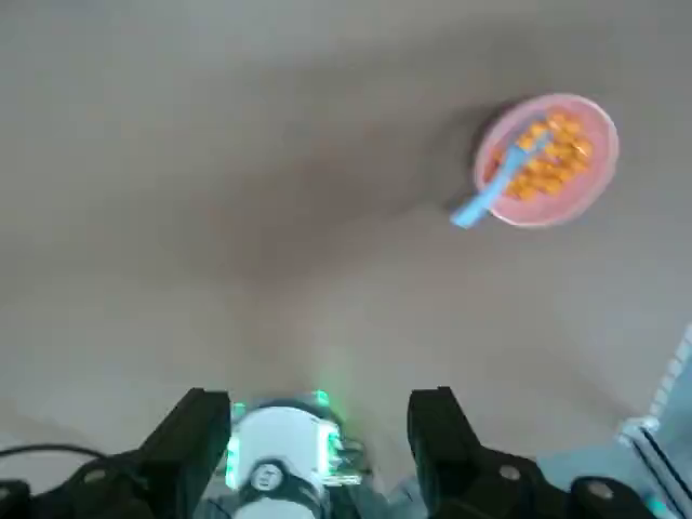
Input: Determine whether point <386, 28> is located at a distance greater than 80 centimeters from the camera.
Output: Nope
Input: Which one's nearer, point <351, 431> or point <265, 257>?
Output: point <265, 257>
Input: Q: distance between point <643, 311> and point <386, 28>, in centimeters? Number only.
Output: 54
